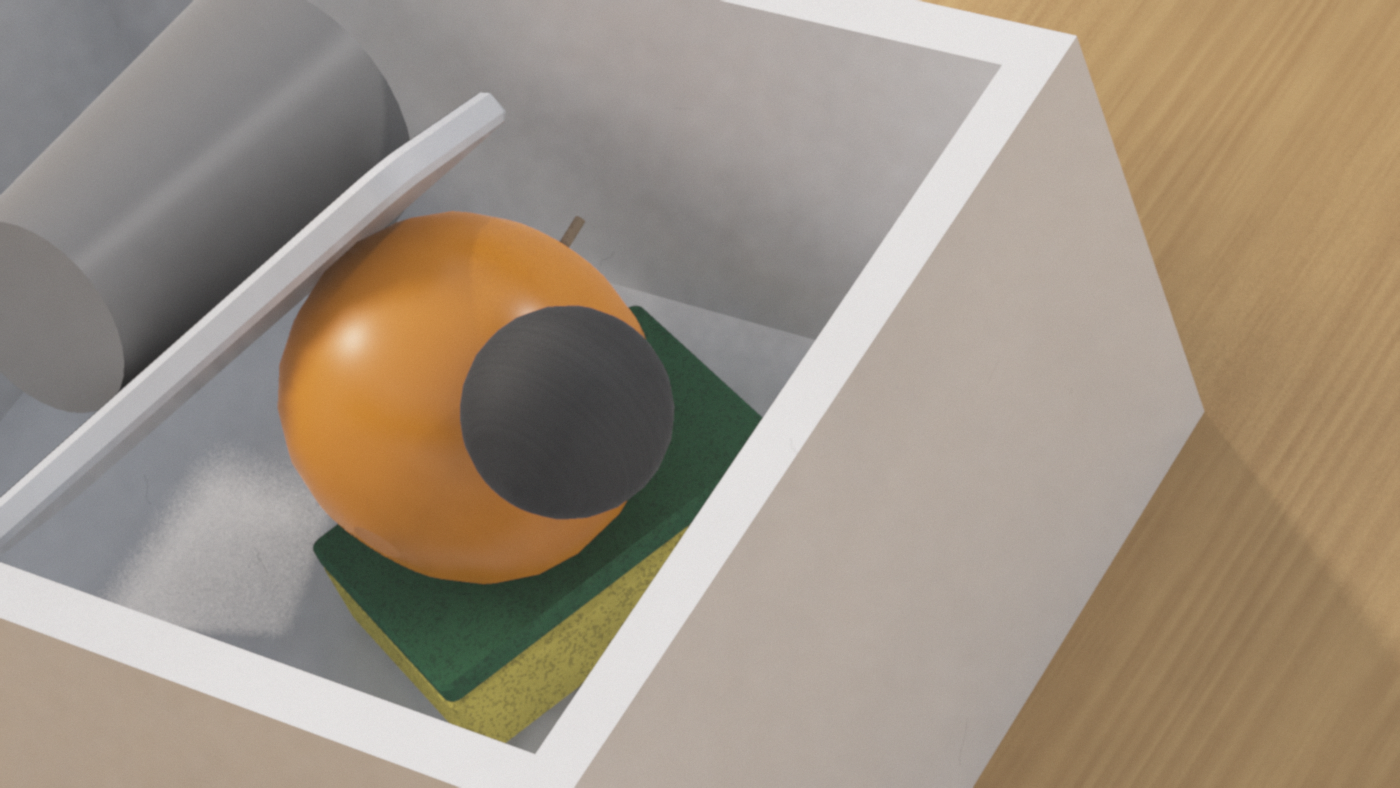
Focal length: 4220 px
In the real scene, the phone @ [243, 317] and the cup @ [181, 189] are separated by 41 millimetres, point to point.
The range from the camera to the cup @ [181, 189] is 899 millimetres.
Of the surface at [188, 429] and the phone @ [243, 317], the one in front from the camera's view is the phone @ [243, 317].
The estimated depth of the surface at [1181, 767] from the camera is 870 millimetres.
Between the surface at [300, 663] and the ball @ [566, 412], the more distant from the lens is the surface at [300, 663].
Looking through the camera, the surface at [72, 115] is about 1036 millimetres away.
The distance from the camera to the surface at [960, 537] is 854 millimetres.
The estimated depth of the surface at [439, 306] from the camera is 864 millimetres.
